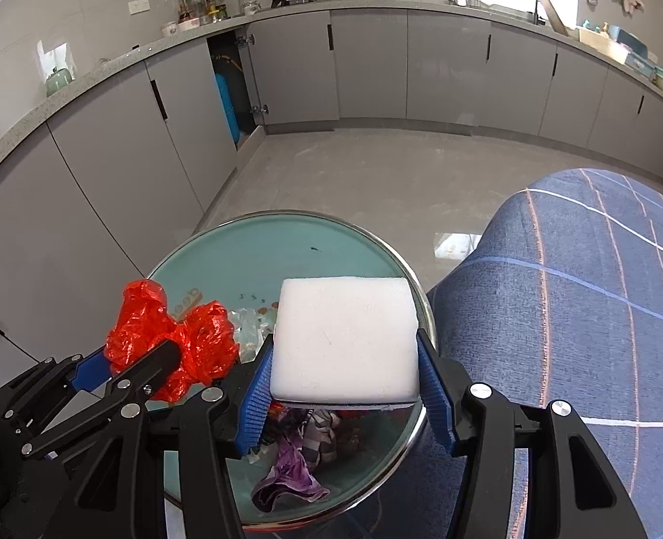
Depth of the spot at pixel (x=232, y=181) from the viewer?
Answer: 1318 millimetres
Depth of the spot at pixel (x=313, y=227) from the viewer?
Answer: 230 millimetres
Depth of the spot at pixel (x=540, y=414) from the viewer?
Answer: 62 millimetres
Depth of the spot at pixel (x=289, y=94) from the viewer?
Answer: 1400 millimetres
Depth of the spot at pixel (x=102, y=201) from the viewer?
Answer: 565 millimetres
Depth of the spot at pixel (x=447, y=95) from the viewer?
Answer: 1282 millimetres
